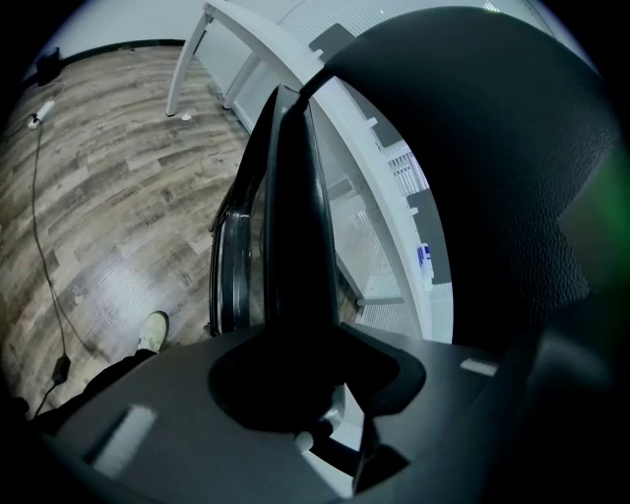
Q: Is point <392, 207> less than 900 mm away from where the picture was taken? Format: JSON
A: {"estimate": true}
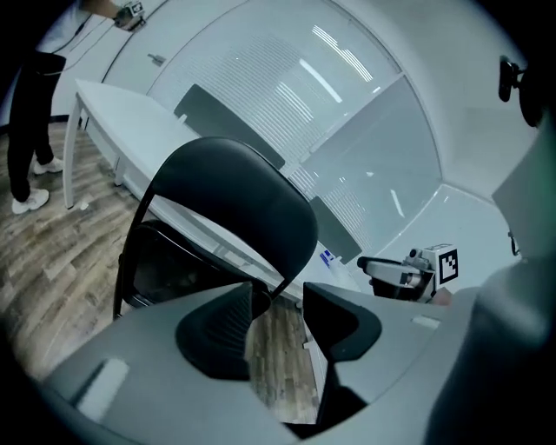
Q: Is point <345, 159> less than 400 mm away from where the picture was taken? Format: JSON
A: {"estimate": false}
